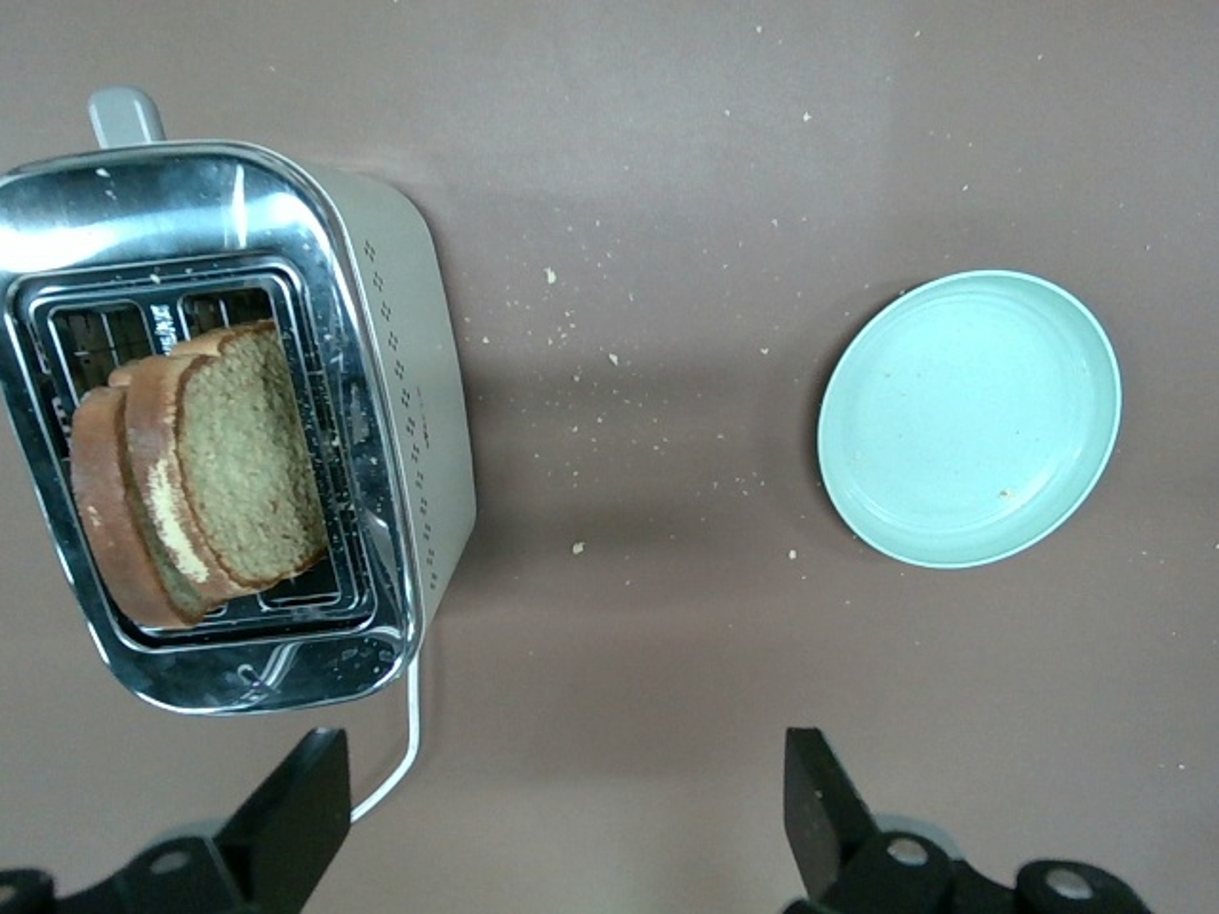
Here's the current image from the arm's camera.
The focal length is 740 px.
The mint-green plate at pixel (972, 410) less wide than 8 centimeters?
No
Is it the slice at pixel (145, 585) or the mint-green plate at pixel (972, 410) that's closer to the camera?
The slice
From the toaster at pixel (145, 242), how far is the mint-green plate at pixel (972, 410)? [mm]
473 millimeters
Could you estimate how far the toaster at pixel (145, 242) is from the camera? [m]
0.280 meters
